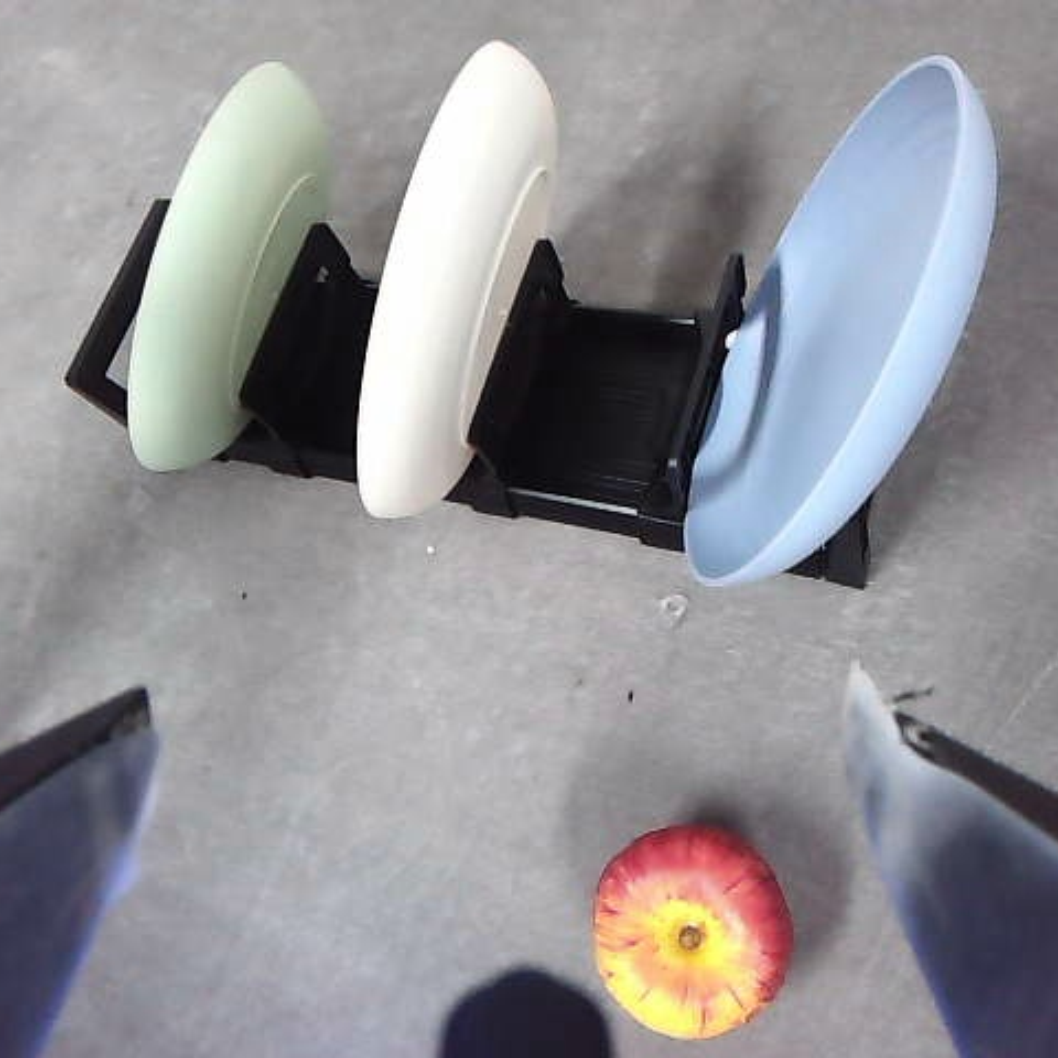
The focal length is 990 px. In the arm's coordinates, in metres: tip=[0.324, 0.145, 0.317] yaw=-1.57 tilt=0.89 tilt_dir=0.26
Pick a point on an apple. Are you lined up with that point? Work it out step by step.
Apple: at (693, 924)
Where the gripper would land if it went straight down: (717, 920)
Error right in the picture ~ -0.008 m
Error up in the picture ~ -0.001 m
Picture right, in the arm's axes = (cos(yaw), sin(yaw)) = (cos(-1.57), sin(-1.57)) = (0.001, -1.000)
Picture up, in the arm's axes = (-sin(yaw), cos(yaw)) = (1.000, 0.001)
Move = error right * picture right + error up * picture up = -0.008 * (0.001, -1.000) + (-0.001) * (1.000, 0.001) = (-0.001, 0.008) m
Goal = tip + move = (0.324, 0.145) + (-0.001, 0.008) = (0.323, 0.153) m
Distance to move = sqrt((-0.001)**2 + 0.008**2) = 0.008 m
Lined up (within 0.02 m)? 0.008 < 0.02, so yes
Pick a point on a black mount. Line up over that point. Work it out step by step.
Black mount: at (594, 406)
Where the gripper would land if it went straight down: (717, 920)
Error right in the picture ~ -0.043 m
Error up in the picture ~ 0.242 m
Picture right, in the arm's axes = (cos(yaw), sin(yaw)) = (cos(-1.57), sin(-1.57)) = (0.001, -1.000)
Picture up, in the arm's axes = (-sin(yaw), cos(yaw)) = (1.000, 0.001)
Move = error right * picture right + error up * picture up = -0.043 * (0.001, -1.000) + 0.242 * (1.000, 0.001) = (0.242, 0.043) m
Goal = tip + move = (0.324, 0.145) + (0.242, 0.043) = (0.566, 0.188) m
Distance to move = sqrt(0.242**2 + 0.043**2) = 0.246 m
Already lined up (within 0.02 m)? 0.246 >= 0.02, so no
